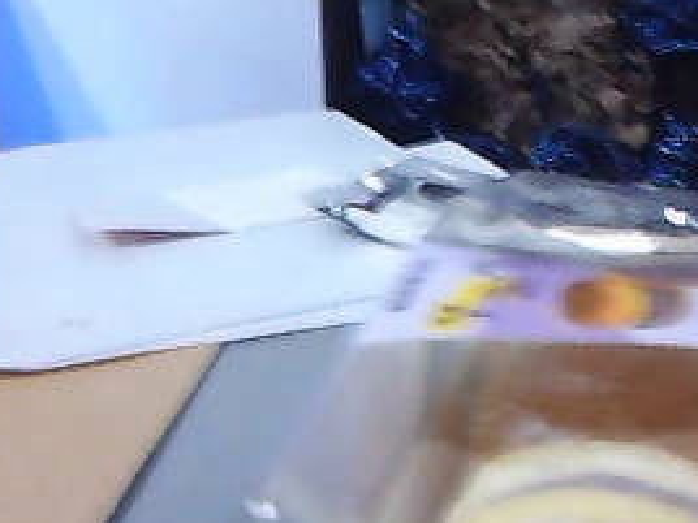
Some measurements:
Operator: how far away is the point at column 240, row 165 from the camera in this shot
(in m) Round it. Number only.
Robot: 0.45
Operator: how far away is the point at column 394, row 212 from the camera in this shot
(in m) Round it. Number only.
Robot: 0.37
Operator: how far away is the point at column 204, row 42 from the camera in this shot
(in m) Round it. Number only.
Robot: 0.74
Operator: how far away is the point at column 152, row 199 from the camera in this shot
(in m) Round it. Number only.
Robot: 0.42
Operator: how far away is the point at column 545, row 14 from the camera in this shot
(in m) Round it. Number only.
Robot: 0.55
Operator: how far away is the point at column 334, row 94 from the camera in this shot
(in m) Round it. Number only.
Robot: 0.56
